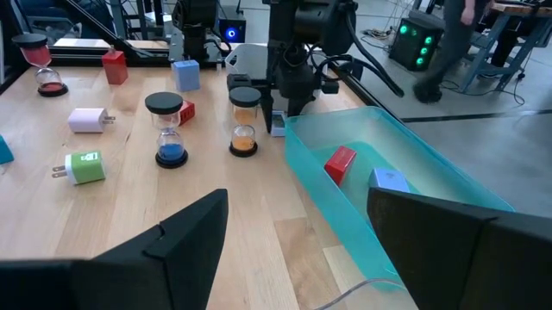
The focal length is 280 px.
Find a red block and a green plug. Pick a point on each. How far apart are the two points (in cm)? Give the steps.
Red block: pixel (341, 164), depth: about 37.9 cm
Green plug: pixel (84, 166), depth: about 34.9 cm
Difference in the image plane: about 32.7 cm
Depth difference = 37.9 - 34.9 = 3.0 cm
Straight-line distance = sqrt(difference in the image plane^2 + depth difference^2) = sqrt(32.7^2 + 3.0^2) = 32.8 cm
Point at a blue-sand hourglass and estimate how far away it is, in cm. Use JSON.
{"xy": [168, 129], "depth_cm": 38.1}
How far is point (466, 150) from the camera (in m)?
2.078
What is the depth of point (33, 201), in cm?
33.3
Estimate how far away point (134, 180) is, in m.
0.379
